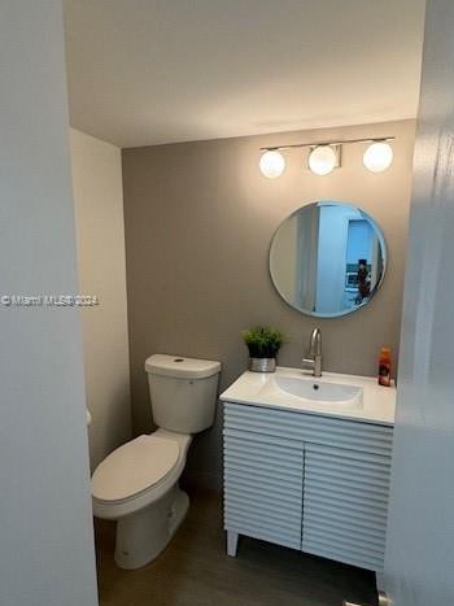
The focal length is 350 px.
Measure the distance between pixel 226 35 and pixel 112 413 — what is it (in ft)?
6.57

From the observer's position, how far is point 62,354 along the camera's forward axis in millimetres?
844

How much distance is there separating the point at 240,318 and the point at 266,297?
0.20 m

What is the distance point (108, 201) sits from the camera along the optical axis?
211 centimetres

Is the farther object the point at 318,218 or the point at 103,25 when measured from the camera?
the point at 318,218

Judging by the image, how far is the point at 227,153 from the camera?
1946 mm

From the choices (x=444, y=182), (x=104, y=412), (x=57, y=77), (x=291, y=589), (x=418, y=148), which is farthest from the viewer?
(x=104, y=412)

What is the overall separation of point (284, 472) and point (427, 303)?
4.24 feet

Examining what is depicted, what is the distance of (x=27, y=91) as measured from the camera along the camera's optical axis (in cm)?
72

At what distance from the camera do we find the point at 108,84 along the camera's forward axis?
140 cm

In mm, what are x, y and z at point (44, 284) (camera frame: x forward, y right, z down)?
(781, -378, -39)

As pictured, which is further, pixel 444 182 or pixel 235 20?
pixel 235 20

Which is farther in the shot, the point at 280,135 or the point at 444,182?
the point at 280,135

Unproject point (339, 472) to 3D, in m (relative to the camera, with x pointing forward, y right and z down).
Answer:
(1.42, 0.47, 0.70)

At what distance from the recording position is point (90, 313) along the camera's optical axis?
200cm

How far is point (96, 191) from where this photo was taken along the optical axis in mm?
2026

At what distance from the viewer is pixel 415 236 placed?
23.9 inches

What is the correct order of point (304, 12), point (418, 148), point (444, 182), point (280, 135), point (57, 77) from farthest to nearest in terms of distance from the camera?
point (280, 135), point (304, 12), point (57, 77), point (418, 148), point (444, 182)

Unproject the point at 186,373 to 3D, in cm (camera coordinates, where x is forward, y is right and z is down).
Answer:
(198, -21, 39)

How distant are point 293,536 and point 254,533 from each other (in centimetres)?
19

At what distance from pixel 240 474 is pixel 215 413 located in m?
0.53

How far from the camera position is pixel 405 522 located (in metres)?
0.55

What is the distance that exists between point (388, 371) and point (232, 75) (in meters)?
1.47
